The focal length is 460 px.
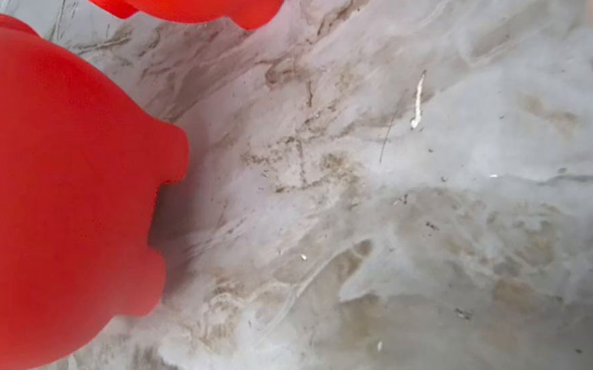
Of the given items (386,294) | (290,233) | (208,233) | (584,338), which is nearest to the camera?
(584,338)

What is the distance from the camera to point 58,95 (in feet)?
0.449

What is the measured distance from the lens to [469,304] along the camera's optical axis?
0.131m

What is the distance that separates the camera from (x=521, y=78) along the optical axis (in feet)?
0.458

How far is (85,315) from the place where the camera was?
0.140m

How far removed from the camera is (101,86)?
15.2cm

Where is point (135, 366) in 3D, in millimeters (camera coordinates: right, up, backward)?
(-70, -74, -196)

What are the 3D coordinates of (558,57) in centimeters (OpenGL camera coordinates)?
(7.7, 3.5, -13.5)

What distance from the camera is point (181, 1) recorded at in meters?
0.170

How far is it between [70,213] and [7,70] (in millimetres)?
41

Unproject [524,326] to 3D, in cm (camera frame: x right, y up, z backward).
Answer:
(6.2, -3.6, -12.2)

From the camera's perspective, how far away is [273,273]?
170 mm

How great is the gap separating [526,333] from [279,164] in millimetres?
103

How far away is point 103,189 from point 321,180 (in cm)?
7.4

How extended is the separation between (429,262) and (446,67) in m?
0.061

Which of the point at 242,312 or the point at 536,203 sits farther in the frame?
the point at 242,312

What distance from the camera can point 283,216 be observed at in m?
0.174

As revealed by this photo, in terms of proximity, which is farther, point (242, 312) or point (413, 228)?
point (242, 312)

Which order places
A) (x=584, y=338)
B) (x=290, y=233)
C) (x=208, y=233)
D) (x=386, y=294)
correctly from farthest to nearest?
1. (x=208, y=233)
2. (x=290, y=233)
3. (x=386, y=294)
4. (x=584, y=338)

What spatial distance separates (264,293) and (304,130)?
61 mm

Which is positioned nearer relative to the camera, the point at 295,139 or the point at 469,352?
the point at 469,352

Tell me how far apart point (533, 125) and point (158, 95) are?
17.5 centimetres

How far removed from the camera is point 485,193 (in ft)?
0.448
